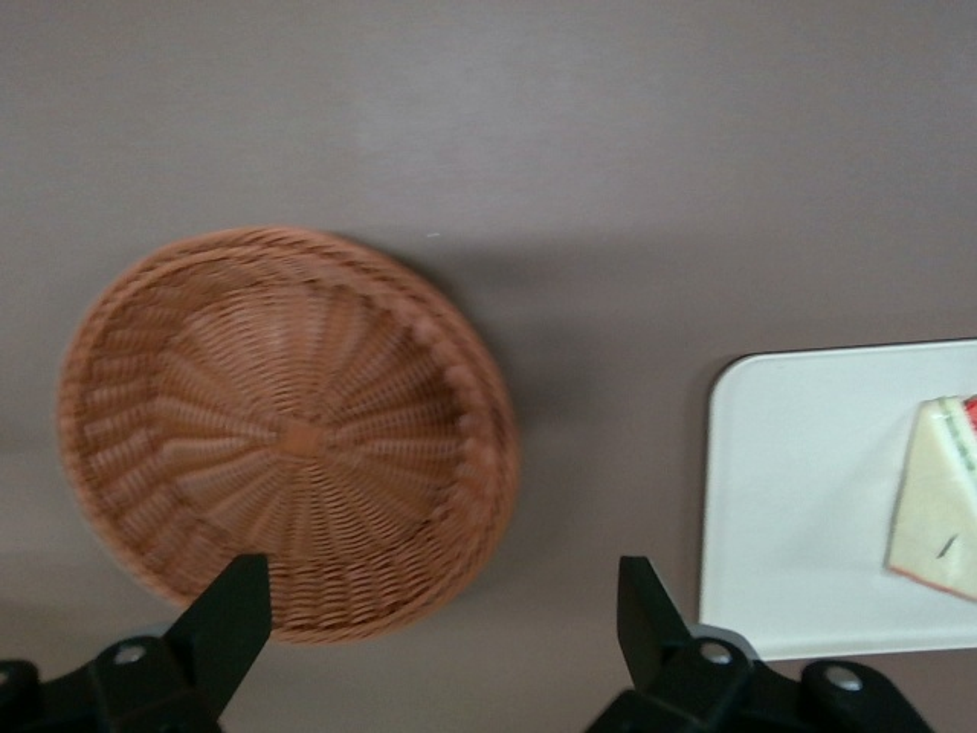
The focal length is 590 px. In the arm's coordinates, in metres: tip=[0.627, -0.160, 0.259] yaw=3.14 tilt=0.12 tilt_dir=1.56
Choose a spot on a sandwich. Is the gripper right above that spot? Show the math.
Sandwich: at (935, 512)
Where the gripper would land: (470, 365)
Gap right in the picture ~ 0.333 m
Gap up in the picture ~ -0.123 m
Picture right, in the arm's axes = (cos(yaw), sin(yaw)) = (cos(3.14), sin(3.14)) = (-1.000, 0.002)
Picture up, in the arm's axes = (-sin(yaw), cos(yaw)) = (-0.002, -1.000)
Move = gap right * picture right + gap up * picture up = 0.333 * (-1.000, 0.002) + (-0.123) * (-0.002, -1.000) = (-0.333, 0.124) m
Target = tip + move = (0.627, -0.160) + (-0.333, 0.124) = (0.294, -0.036) m
Length of the move = sqrt((-0.333)**2 + 0.124**2) = 0.355 m
Lined up (within 0.02 m)? 0.355 >= 0.02, so no
